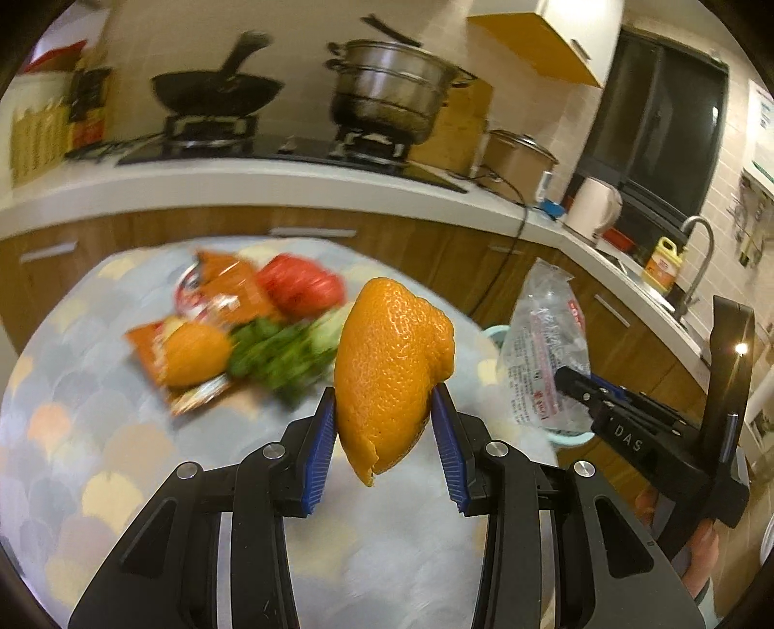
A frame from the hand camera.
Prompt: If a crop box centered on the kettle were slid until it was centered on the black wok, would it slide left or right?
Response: Left

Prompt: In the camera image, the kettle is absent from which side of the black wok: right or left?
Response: Left

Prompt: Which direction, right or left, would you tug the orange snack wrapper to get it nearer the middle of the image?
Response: Right

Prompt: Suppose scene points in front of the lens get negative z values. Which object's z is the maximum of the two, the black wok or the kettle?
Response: The black wok

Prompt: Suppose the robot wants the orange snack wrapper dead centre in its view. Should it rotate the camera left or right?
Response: Left

